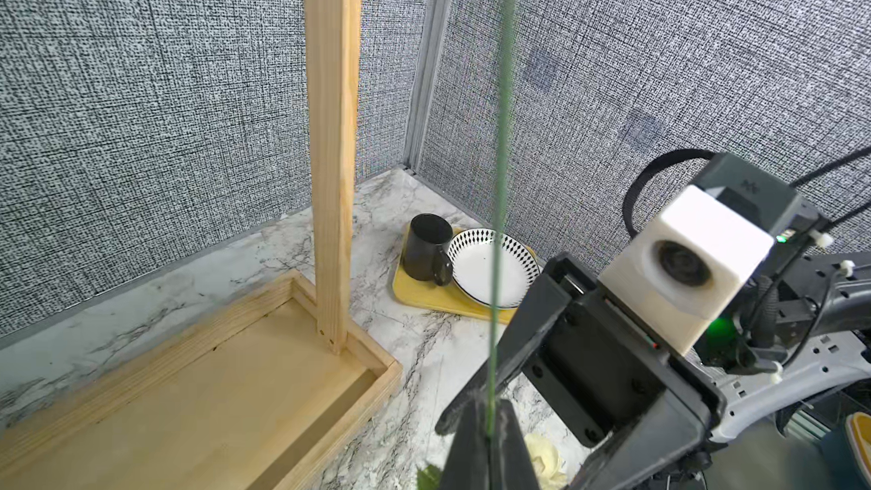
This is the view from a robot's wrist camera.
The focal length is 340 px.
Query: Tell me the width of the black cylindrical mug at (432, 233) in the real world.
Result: 2.9 in
